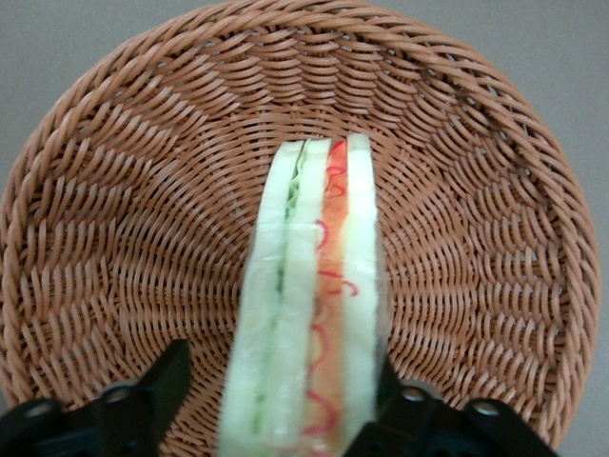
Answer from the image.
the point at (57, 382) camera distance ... 7.6 inches
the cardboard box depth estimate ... not visible
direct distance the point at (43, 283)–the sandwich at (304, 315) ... 5.9 inches
